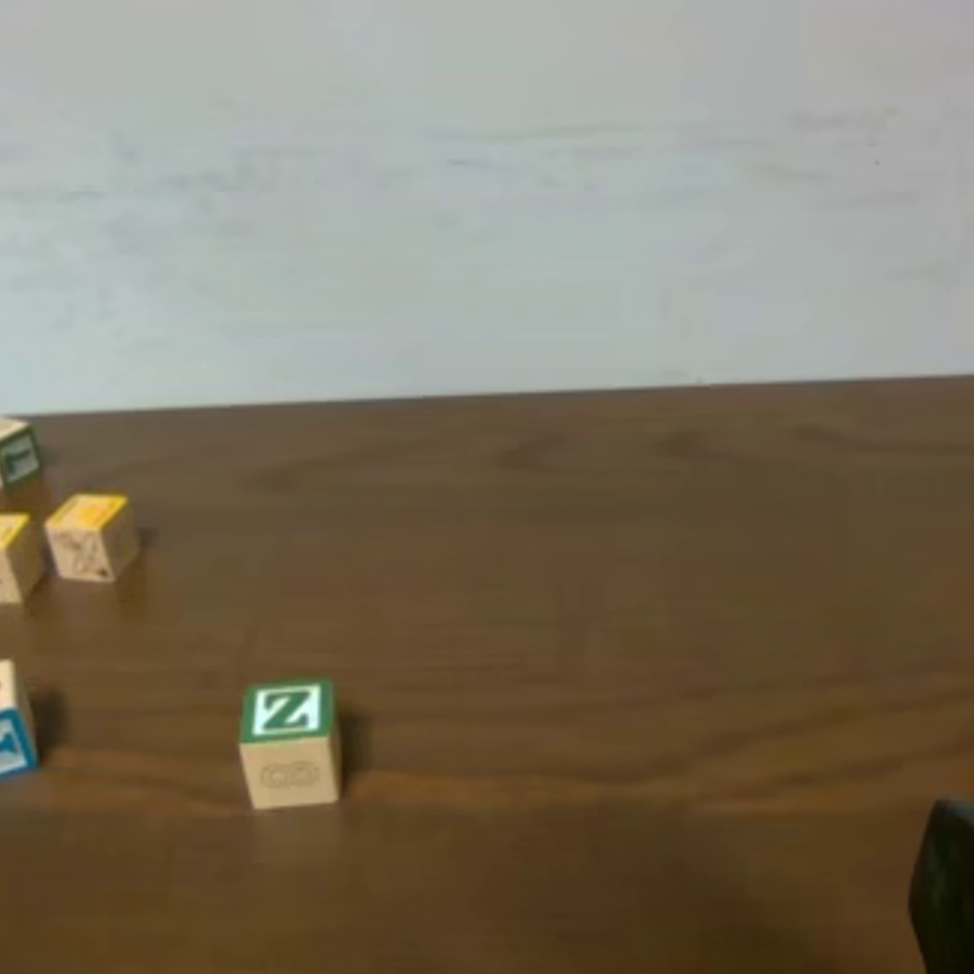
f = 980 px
L/R offset to the green block at (286, 705) from the tips?
Answer:
Left 4 cm.
Ignoring left-right and up-down, how far ahead of the fingers along the gripper's pointing direction is the green block at (286, 705)?
Answer:
~20 cm.
